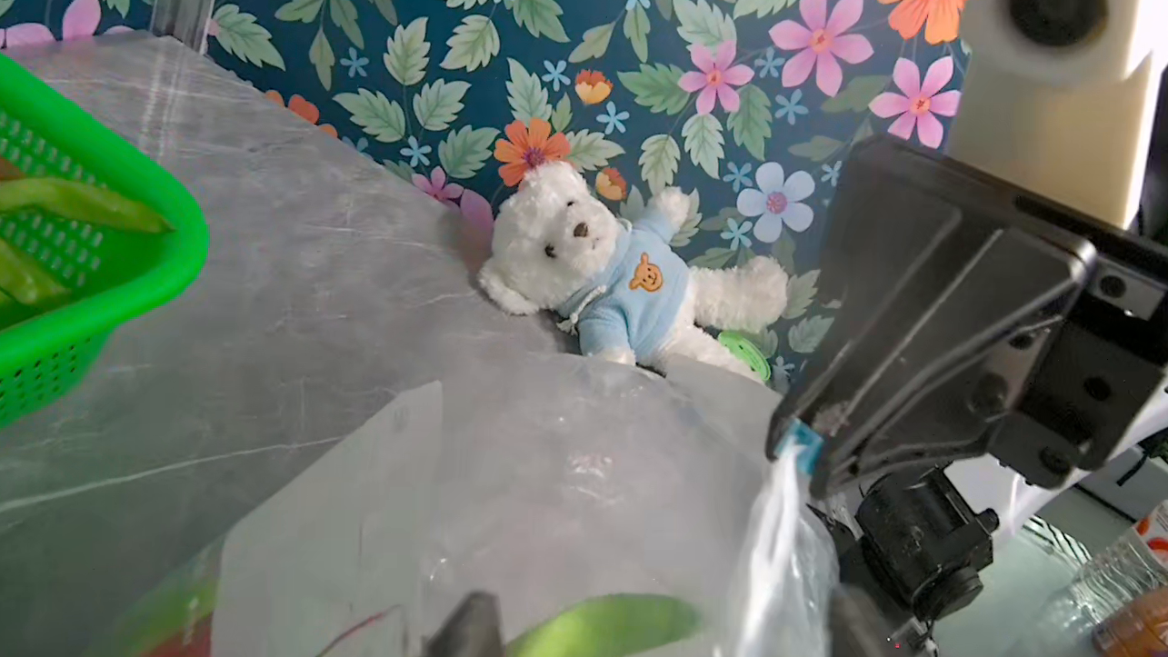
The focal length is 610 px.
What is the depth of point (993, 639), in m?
0.620
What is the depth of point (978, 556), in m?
0.411
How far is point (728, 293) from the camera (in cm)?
65.7
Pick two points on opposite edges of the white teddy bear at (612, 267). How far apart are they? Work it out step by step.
Actual size ≈ 31.2 cm
Edges: (493, 239), (784, 308)
Size in the image = sqrt((784 - 493)^2 + (308 - 239)^2) = 299 px
